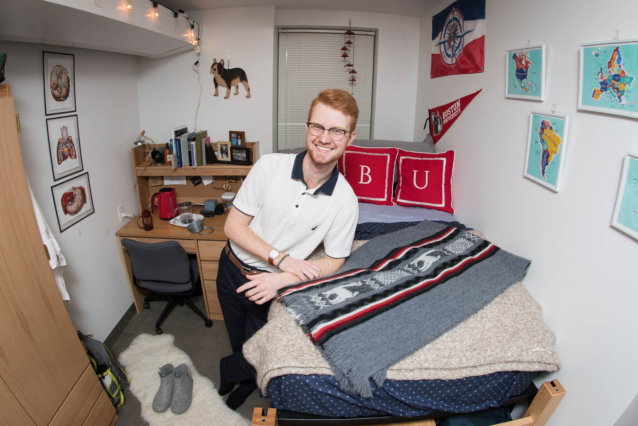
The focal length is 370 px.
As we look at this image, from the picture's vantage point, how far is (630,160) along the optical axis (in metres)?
1.08

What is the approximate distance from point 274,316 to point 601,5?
5.04 feet

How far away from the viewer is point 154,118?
9.67ft

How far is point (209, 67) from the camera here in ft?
9.36

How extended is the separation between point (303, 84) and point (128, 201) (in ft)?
5.50

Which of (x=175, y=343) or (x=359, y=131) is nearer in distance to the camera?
(x=175, y=343)

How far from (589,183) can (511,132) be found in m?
0.53

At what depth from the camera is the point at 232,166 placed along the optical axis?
2822 mm

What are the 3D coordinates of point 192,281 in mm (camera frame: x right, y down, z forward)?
(-869, 471, 2512)

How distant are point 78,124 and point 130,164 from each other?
2.09ft

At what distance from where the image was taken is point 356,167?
7.97ft

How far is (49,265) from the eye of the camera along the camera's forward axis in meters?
1.54

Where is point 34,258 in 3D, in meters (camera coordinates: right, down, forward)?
(-1.13, 0.18, 1.45)

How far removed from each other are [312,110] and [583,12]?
1.01 meters

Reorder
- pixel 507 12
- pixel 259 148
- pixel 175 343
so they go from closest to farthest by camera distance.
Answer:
1. pixel 507 12
2. pixel 175 343
3. pixel 259 148

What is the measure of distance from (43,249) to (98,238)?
934 mm

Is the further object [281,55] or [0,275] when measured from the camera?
[281,55]

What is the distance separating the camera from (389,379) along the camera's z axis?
1.14 m

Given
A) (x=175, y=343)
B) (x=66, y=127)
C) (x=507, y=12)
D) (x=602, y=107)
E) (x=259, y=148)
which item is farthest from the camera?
(x=259, y=148)

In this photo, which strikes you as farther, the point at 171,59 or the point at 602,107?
the point at 171,59

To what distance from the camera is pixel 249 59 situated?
284cm

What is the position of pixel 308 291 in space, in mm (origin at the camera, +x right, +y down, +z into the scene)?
(-41, 298, 1388)

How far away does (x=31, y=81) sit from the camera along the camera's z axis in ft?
5.95
